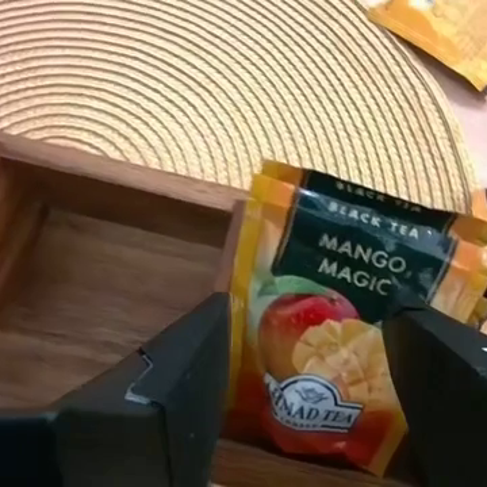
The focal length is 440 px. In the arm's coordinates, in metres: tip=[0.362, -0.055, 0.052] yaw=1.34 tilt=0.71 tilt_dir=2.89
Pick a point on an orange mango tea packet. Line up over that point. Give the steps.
Orange mango tea packet: at (351, 318)
Going straight down, the gripper lands at: (313, 324)
Offset right in the picture ≈ 0.010 m
Offset up in the picture ≈ 0.001 m
Picture right, in the arm's axes = (cos(yaw), sin(yaw)) = (cos(1.34), sin(1.34)) = (0.229, 0.973)
Picture up, in the arm's axes = (-sin(yaw), cos(yaw)) = (-0.973, 0.229)
Move = offset right * picture right + offset up * picture up = 0.010 * (0.229, 0.973) + 0.001 * (-0.973, 0.229) = (0.001, 0.010) m
New position = tip + move = (0.362, -0.055) + (0.001, 0.010) = (0.363, -0.045) m
Distance to move = sqrt(0.001^2 + 0.010^2) = 0.010 m
Already lined up (within 0.02 m)? 0.010 < 0.02, so yes
